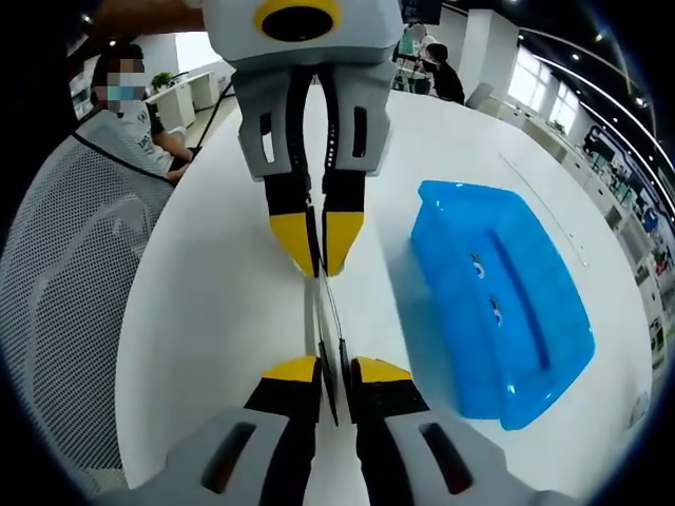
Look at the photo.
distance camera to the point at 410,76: 1549 millimetres
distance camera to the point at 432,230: 142 millimetres
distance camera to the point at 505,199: 164 millimetres
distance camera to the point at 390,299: 150 millimetres
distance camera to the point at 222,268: 156 millimetres
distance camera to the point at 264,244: 172 millimetres
